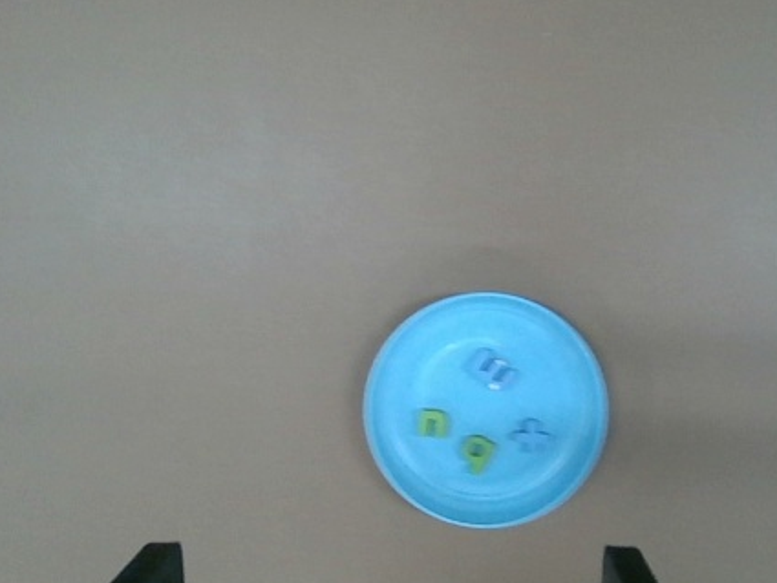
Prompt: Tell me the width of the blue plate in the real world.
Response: about 7.9 inches

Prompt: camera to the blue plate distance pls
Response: about 23.9 inches

